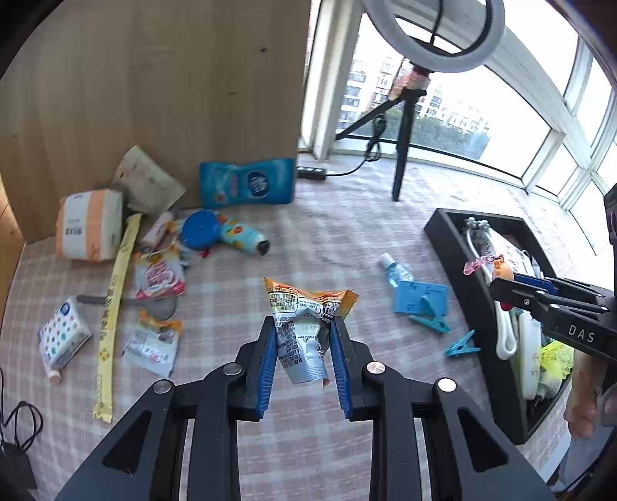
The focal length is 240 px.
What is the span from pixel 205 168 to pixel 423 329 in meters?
0.326

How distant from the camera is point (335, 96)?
0.304 m

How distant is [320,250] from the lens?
0.938 feet

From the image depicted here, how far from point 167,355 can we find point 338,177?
35.6cm

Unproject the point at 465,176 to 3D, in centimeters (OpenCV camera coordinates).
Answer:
(42.8, -22.6, 49.7)

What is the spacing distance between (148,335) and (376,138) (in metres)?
0.393

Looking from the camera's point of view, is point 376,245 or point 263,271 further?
point 376,245

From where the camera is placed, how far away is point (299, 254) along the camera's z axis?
10.94 inches

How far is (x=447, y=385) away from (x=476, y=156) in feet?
2.425

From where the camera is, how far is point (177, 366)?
0.610 feet

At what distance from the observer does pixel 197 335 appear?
0.208 m

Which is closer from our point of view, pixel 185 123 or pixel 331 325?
pixel 331 325

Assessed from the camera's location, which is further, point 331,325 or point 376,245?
point 376,245

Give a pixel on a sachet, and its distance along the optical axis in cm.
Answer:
(303, 328), 11.1 cm

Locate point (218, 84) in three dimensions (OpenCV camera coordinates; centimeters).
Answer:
(-9.6, -19.7, 19.7)

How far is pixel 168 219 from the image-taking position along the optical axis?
0.265 metres

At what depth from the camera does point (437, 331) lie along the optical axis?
0.777ft

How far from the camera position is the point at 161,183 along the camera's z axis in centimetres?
23.9
